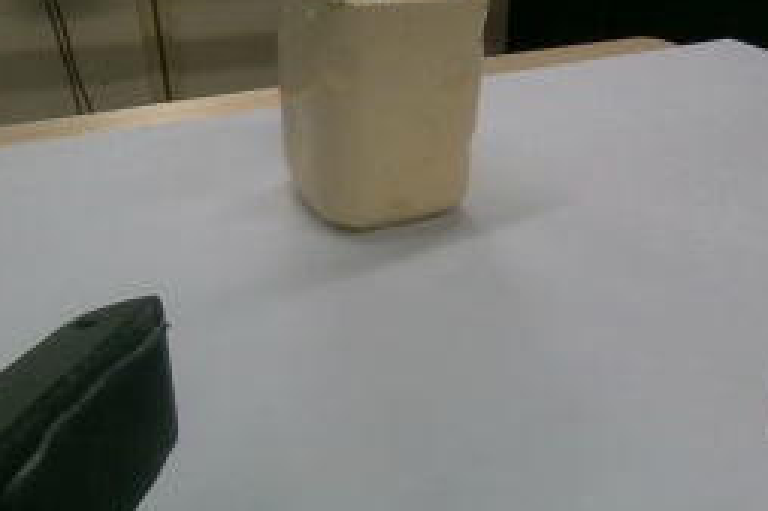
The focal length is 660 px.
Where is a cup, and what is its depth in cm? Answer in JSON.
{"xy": [376, 58], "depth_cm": 27.2}
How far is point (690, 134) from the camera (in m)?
0.460
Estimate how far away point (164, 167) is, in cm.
37.3
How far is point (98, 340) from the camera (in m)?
0.077
